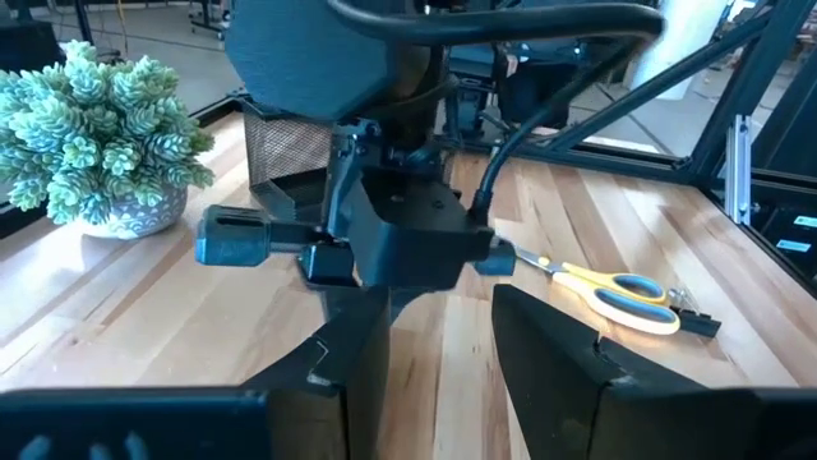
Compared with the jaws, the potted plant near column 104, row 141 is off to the left.
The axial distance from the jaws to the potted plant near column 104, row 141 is 19.5 centimeters.
